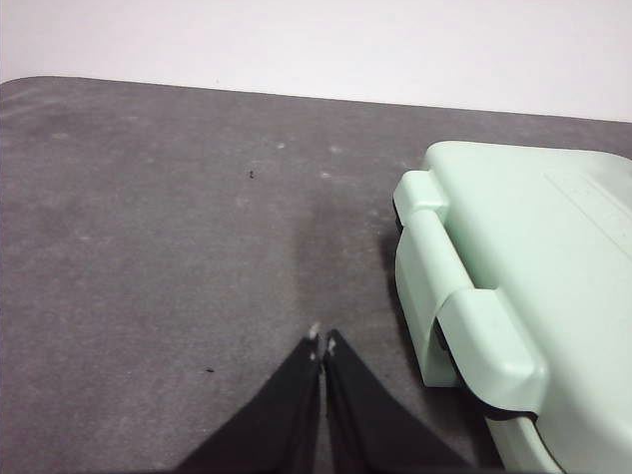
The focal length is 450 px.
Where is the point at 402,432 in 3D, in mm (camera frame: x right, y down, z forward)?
(14, 32, 73)

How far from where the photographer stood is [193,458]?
7.0 centimetres

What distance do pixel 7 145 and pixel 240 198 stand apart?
0.247m

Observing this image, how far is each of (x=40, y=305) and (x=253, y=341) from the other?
131mm

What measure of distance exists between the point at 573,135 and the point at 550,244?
499 millimetres

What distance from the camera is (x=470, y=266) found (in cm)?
23.2

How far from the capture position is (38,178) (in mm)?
404

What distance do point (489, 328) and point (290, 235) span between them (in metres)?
0.207

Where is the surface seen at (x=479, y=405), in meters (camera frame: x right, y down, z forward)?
(0.065, 0.067, 0.180)

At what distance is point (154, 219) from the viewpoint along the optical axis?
0.366 metres

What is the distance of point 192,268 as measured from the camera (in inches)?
12.51

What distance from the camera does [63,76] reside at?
65.4 centimetres

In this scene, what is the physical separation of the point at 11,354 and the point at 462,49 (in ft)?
2.149

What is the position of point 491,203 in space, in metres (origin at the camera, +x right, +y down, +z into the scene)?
(0.100, -0.019, 0.258)

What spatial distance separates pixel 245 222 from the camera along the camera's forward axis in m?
0.375

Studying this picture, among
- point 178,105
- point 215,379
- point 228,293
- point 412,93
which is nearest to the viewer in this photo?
point 215,379

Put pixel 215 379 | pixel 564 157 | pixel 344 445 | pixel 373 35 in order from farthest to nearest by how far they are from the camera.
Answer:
1. pixel 373 35
2. pixel 564 157
3. pixel 215 379
4. pixel 344 445

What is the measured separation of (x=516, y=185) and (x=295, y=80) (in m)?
0.465

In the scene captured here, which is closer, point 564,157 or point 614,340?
point 614,340

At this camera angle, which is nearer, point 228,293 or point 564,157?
point 228,293

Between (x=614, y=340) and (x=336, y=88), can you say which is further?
(x=336, y=88)

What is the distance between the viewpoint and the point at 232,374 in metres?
0.247

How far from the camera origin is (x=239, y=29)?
62.7cm
